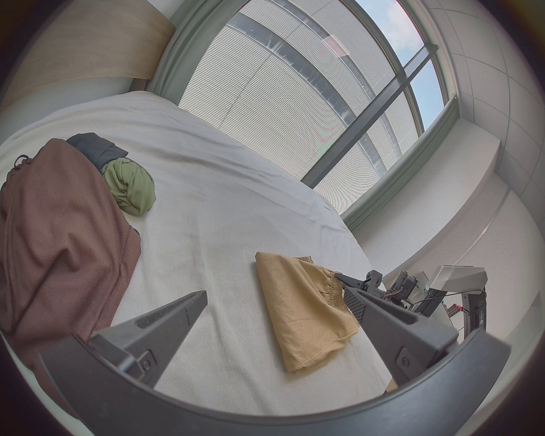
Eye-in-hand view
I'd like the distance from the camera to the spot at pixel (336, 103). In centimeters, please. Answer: 104.1
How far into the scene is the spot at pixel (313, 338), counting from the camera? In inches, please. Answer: 8.5
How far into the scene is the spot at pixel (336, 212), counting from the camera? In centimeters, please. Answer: 144.9
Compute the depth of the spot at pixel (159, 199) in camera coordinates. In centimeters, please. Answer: 25.6
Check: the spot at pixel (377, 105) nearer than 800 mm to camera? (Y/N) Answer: N.
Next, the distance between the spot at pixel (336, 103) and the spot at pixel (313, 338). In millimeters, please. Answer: 1570
